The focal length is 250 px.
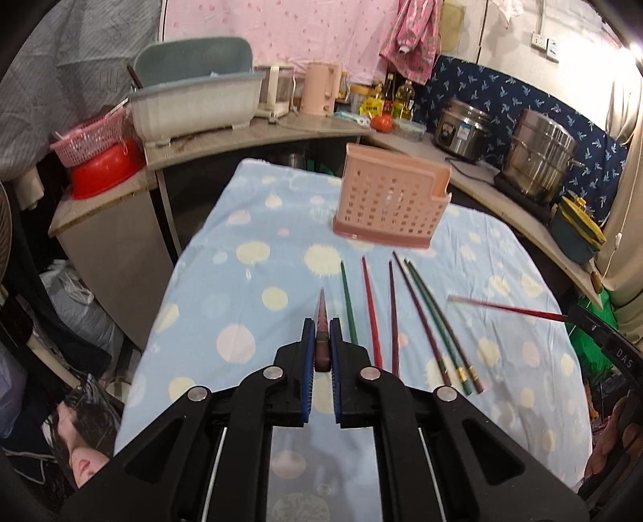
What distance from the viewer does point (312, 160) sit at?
3.143ft

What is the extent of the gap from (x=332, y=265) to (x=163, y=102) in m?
0.590

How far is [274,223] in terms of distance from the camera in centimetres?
42.7

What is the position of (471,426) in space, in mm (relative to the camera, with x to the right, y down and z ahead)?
(40, 44, 46)

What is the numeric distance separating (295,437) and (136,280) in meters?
0.737

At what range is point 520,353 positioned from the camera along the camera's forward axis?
28.0 centimetres

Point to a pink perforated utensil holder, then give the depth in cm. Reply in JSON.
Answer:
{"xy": [390, 197], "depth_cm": 37.2}

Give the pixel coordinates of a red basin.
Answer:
(107, 173)

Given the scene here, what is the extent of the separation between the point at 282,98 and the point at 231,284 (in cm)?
81.5

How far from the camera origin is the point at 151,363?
21.4 cm

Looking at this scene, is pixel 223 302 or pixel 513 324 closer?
pixel 223 302

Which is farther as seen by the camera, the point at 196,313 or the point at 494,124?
the point at 494,124

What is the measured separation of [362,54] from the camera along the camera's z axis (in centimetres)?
98.9

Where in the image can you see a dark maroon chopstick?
(322,317)

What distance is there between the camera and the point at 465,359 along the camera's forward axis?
0.275 meters

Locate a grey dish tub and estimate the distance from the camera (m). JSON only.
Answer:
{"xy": [193, 105], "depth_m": 0.500}

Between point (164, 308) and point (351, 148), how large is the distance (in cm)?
36.7

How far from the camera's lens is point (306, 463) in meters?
0.171

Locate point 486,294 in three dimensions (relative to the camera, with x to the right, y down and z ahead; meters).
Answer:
(0.287, 0.058, 0.363)

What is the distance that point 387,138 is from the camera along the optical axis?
913 mm

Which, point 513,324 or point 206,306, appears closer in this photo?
point 206,306

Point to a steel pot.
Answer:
[537, 157]

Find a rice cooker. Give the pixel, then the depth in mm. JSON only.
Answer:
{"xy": [462, 129], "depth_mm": 827}
